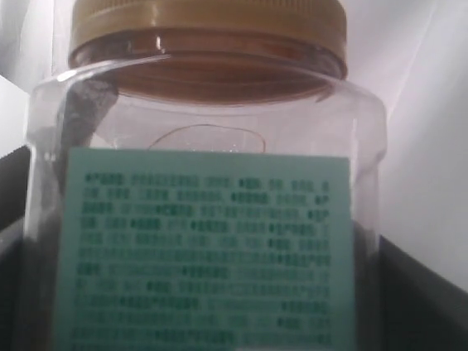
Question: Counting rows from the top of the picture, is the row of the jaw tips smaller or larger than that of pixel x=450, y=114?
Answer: larger

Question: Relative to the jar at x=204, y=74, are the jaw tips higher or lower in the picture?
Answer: lower

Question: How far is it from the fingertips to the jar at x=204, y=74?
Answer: 55mm

